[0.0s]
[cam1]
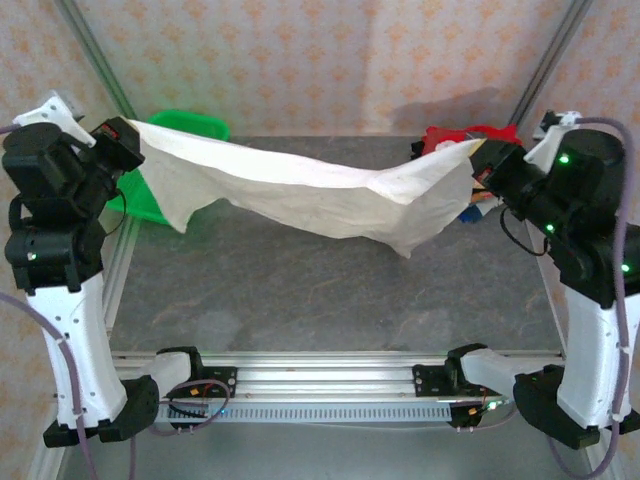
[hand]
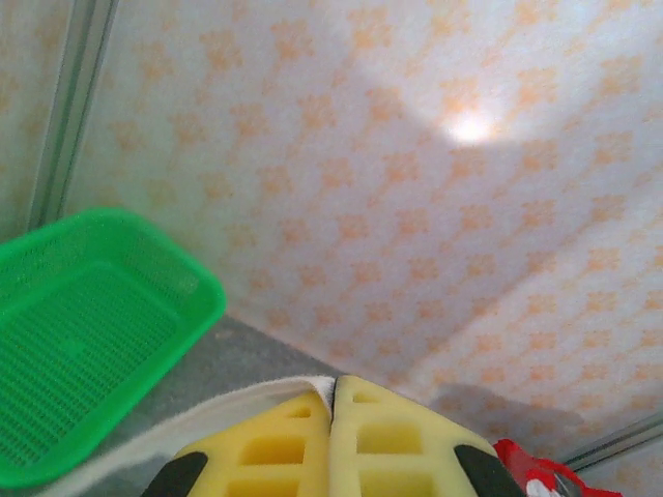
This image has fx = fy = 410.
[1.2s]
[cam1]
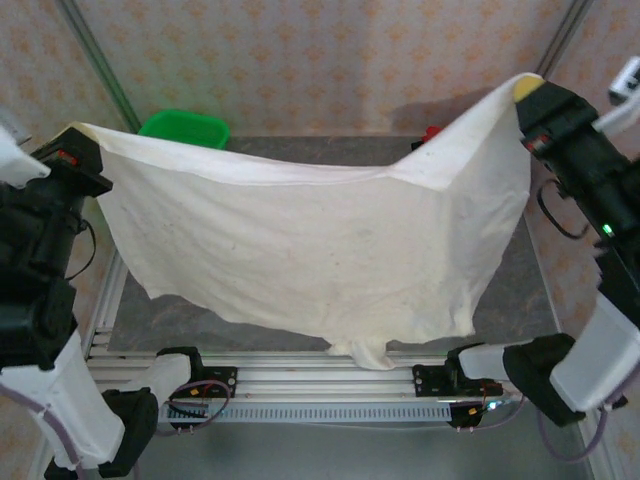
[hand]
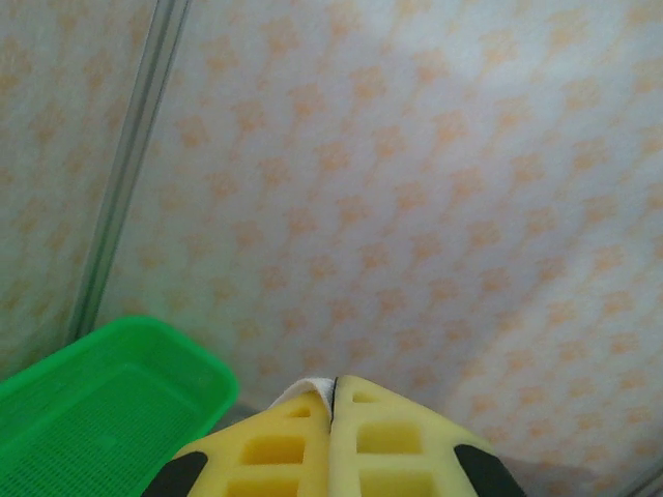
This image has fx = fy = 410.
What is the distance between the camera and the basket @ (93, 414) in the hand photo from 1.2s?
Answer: About 0.666 metres from the camera.
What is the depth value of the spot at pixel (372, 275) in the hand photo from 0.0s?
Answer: The depth is 0.703 metres.
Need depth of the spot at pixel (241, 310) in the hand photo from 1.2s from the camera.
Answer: Around 0.772 metres.
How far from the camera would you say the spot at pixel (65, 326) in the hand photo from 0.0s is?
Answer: Estimated at 0.574 metres.
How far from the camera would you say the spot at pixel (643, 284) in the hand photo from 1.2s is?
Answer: Close to 0.704 metres.
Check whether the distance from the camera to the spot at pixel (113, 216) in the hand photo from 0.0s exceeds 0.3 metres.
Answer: Yes
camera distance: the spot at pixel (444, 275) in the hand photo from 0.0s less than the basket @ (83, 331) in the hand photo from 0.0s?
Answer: No
